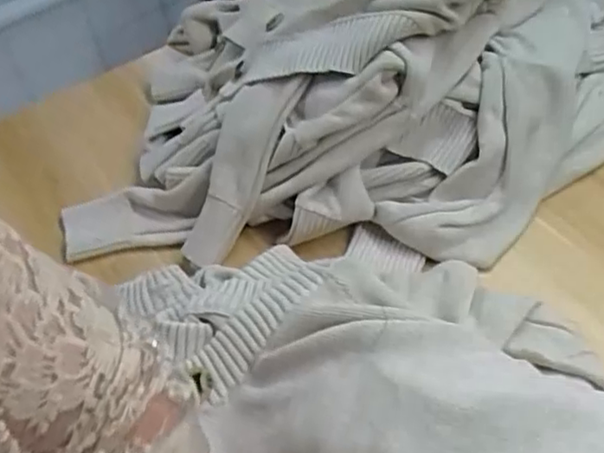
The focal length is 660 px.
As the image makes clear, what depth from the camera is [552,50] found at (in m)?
0.71

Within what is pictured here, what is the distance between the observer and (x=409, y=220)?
66.9 centimetres

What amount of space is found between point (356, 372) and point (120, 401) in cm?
18.3

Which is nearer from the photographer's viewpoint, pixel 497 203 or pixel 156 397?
pixel 156 397

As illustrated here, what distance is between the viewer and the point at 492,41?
706mm

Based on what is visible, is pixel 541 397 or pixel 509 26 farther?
pixel 509 26

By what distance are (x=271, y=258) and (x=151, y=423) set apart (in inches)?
11.14

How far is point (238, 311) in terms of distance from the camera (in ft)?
1.79

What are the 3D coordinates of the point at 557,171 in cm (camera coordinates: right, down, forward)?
(28.8, -6.1, 71.7)

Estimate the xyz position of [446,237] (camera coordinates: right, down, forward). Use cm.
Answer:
(14.8, 1.1, 66.4)

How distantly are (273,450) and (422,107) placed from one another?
14.73 inches

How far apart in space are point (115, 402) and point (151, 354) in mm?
32

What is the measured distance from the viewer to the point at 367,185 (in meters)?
0.70

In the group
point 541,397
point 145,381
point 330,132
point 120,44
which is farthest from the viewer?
point 120,44

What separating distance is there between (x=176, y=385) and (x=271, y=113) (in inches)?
14.97

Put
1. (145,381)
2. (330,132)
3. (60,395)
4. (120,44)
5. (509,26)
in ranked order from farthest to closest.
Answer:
(120,44) → (509,26) → (330,132) → (145,381) → (60,395)

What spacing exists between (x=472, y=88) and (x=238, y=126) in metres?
0.25

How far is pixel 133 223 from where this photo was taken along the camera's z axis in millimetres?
763

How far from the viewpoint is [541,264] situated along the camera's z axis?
2.205ft

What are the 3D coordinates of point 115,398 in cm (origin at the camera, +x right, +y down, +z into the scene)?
(-9.0, 8.3, 33.2)

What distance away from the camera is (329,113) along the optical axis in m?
0.66

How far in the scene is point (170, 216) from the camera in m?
0.75

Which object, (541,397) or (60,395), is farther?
(541,397)
